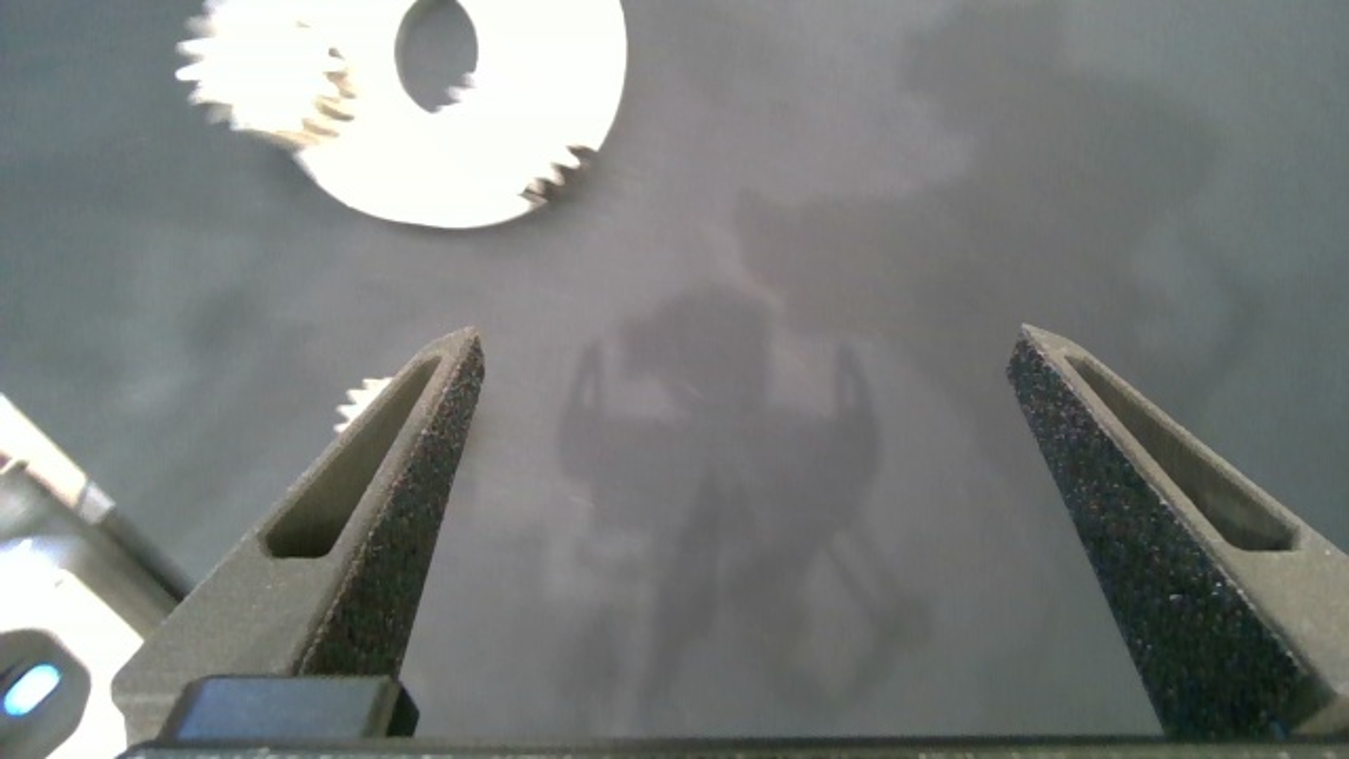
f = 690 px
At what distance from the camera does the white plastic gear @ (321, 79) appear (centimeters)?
26.0 centimeters.
